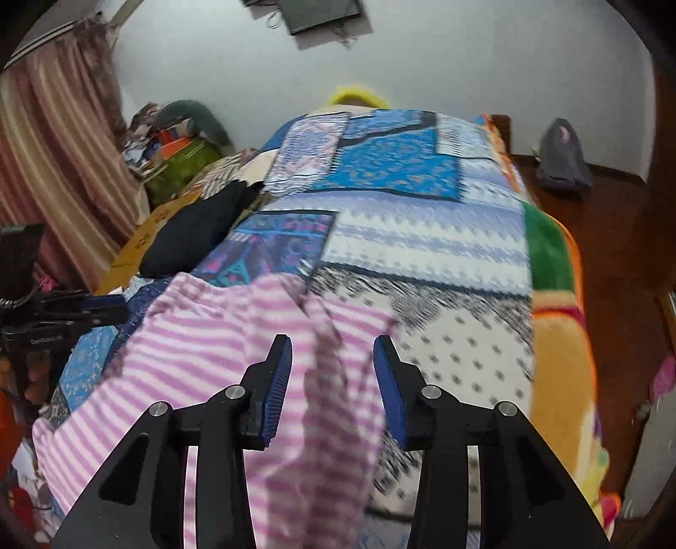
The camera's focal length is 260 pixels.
The point at column 510, row 311 — depth? Answer in a sentence.
The depth of the point at column 510, row 311 is 200 millimeters.
The point at column 144, row 153 — depth? Answer in a sentence.
The depth of the point at column 144, row 153 is 1360 millimeters.
The point at column 392, row 498 — depth? Answer in a sentence.
The depth of the point at column 392, row 498 is 128 millimeters.
The point at column 508, row 133 — depth? Answer in a sentence.
The depth of the point at column 508, row 133 is 583 millimeters.
The point at column 544, row 327 — depth? Answer in a sentence.
The depth of the point at column 544, row 327 is 182 millimeters.
